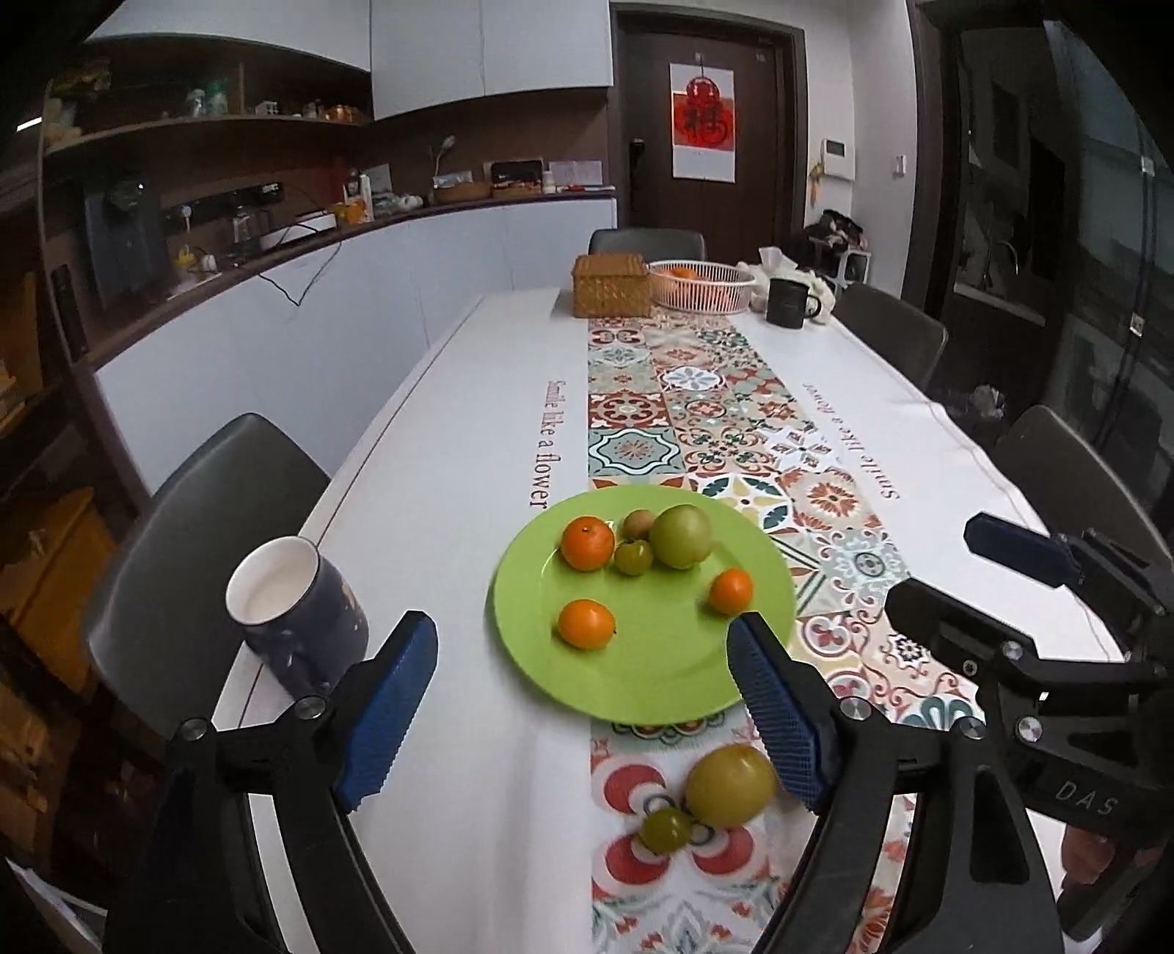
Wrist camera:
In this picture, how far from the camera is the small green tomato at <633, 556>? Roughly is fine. The distance between the lens and the small green tomato at <633, 556> is 0.33 meters.
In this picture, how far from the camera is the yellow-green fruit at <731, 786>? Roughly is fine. The distance between the lens and the yellow-green fruit at <731, 786> is 0.18 meters.
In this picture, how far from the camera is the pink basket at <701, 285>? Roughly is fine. The distance between the lens and the pink basket at <701, 285> is 0.83 meters.
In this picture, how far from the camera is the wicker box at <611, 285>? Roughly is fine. The distance between the lens and the wicker box at <611, 285> is 0.83 meters.
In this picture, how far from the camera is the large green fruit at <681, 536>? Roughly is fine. The distance between the lens and the large green fruit at <681, 536> is 0.32 meters.
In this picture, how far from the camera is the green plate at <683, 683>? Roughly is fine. The distance between the lens and the green plate at <683, 683> is 0.26 meters.
